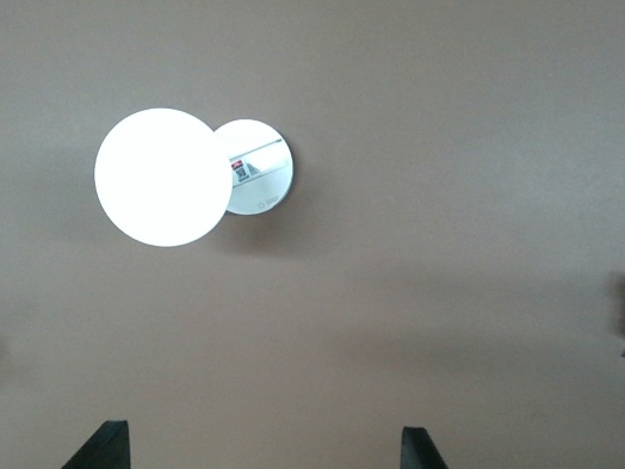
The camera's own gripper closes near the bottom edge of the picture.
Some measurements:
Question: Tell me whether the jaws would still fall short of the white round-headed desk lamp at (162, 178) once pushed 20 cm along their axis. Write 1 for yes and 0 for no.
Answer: 1

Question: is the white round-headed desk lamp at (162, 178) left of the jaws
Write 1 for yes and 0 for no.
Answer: 1

